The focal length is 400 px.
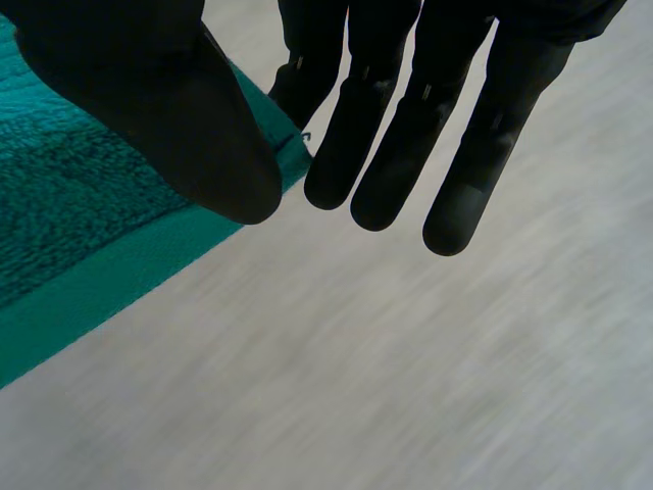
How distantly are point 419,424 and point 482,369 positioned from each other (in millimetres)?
61

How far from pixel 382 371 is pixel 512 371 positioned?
9.8 centimetres

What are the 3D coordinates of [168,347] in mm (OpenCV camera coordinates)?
(-108, 75, 282)

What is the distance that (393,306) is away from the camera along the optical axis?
0.298m

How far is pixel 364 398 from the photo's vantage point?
0.285m

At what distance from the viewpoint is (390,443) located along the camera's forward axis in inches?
11.06

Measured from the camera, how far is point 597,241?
317 millimetres

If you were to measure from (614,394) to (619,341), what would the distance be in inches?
1.56

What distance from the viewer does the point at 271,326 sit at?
11.39 inches

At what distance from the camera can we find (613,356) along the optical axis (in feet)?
0.991

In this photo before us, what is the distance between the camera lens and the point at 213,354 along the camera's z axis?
0.283 meters

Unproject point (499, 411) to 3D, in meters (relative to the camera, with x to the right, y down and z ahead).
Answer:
(0.128, 0.124, 0.290)

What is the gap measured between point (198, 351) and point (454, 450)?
0.638ft

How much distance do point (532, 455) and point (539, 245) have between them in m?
0.155

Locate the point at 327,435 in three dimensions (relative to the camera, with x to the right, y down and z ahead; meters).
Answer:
(0.003, 0.135, 0.279)

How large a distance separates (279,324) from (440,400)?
12.8cm

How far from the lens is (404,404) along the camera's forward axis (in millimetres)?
286

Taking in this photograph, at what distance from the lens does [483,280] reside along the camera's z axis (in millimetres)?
306
